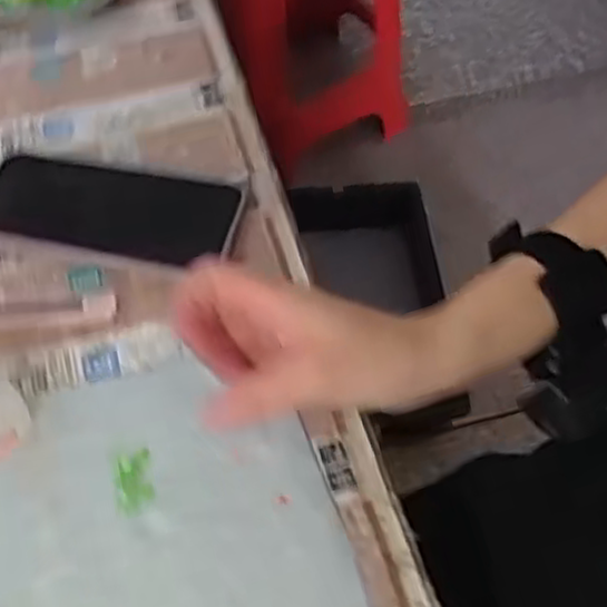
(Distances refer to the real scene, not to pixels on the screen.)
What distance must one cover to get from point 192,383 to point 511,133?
4.973 ft

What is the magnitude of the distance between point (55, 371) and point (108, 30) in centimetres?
28.9

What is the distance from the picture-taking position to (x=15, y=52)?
60.6 centimetres

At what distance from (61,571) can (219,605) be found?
0.257 feet

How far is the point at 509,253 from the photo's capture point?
40.3 cm

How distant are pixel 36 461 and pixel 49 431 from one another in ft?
0.056

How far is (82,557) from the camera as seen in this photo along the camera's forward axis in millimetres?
392

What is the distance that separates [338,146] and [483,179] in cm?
36.3

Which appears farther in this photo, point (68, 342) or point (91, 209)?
point (91, 209)

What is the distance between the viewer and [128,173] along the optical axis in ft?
1.718

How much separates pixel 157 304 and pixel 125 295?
20 mm

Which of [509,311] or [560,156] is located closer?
[509,311]

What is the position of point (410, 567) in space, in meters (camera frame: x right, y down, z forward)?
(0.051, 0.125, 0.387)

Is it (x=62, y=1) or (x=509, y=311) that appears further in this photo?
(x=62, y=1)

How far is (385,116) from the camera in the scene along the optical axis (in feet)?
5.291

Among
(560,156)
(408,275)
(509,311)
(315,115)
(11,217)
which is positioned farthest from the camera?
(560,156)

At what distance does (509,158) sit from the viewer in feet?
5.924

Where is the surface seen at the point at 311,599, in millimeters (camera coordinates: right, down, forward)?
(4, 137, 376)

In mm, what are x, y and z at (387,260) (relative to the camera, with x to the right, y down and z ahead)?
(141, -73, 1394)

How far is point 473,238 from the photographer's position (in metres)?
1.728

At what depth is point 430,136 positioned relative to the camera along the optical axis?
5.729 ft

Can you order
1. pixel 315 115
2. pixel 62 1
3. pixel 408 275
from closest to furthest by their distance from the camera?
pixel 62 1
pixel 408 275
pixel 315 115

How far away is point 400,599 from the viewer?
37.5 centimetres
